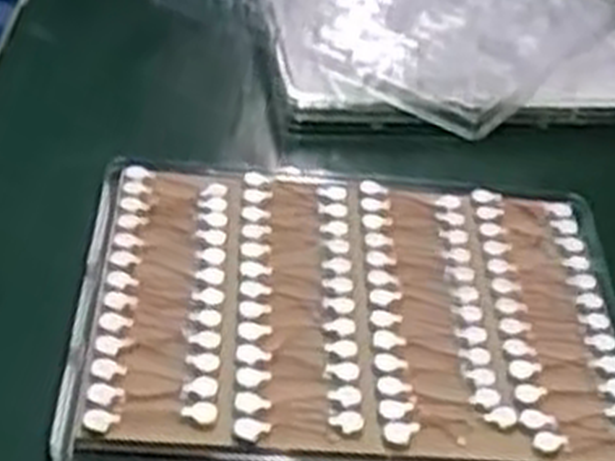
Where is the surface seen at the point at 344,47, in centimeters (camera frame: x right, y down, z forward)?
(1.8, -8.9, 60.5)

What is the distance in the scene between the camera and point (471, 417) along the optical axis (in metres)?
0.451

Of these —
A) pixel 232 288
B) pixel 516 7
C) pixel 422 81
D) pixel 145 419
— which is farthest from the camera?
pixel 516 7

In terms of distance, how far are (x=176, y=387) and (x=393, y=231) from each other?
12.7 cm

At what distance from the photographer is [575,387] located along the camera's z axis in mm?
467

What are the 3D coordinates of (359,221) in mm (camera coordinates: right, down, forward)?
(22, -4, 530)

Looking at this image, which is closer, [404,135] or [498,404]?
[498,404]

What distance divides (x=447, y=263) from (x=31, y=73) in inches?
10.20

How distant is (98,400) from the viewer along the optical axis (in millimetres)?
439

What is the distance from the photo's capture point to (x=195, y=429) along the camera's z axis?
0.435 m

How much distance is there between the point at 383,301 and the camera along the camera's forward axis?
1.622 ft

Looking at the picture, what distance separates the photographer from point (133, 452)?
43.2 centimetres

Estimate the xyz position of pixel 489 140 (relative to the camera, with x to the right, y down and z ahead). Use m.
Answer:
(0.087, -0.043, 0.597)

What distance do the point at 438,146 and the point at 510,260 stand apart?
0.326 feet

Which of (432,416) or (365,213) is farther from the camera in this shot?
(365,213)

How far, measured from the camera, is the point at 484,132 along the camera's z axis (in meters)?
0.604

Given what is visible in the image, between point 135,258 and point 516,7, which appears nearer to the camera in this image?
point 135,258

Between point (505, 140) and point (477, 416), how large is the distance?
193 mm

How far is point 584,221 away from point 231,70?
8.33 inches

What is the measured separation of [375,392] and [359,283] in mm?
58

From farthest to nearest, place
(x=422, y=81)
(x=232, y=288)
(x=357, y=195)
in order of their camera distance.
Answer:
(x=422, y=81) > (x=357, y=195) > (x=232, y=288)

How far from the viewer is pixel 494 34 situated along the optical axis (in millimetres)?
676

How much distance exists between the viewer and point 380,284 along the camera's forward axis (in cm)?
50.2
